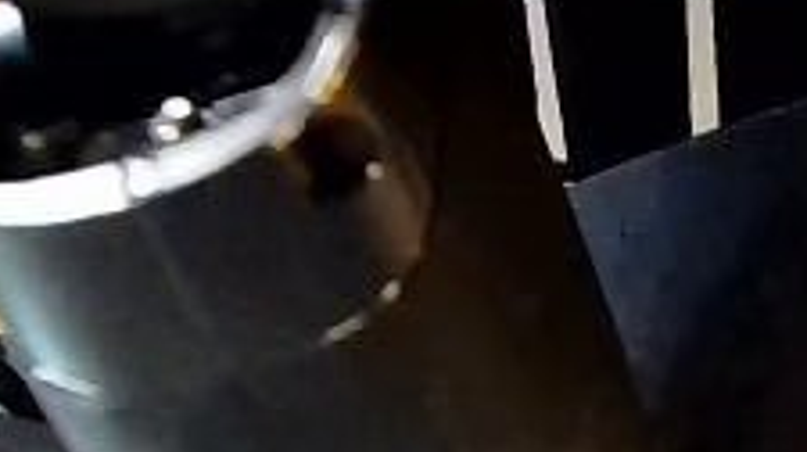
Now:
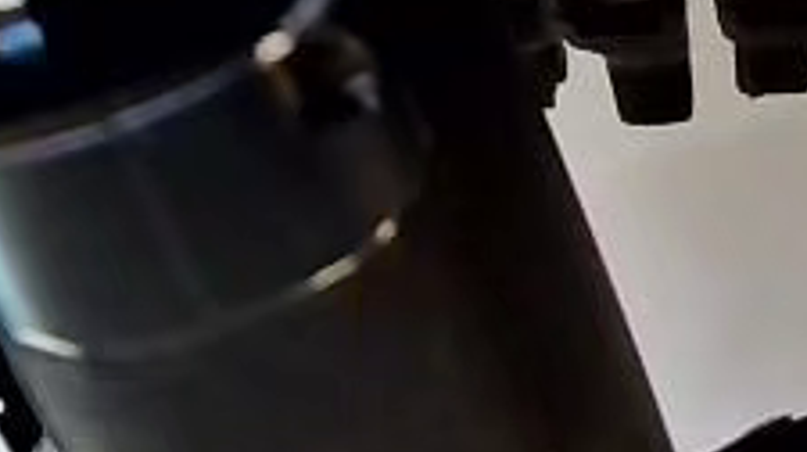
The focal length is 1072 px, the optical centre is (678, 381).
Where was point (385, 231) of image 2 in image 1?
on the gripper
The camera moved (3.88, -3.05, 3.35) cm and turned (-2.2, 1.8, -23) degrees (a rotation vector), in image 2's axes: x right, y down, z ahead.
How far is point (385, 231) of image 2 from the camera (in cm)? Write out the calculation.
Same point in image 1: it moves with the camera, so can't triangulate
Depth by eye ≈ 5.3 cm
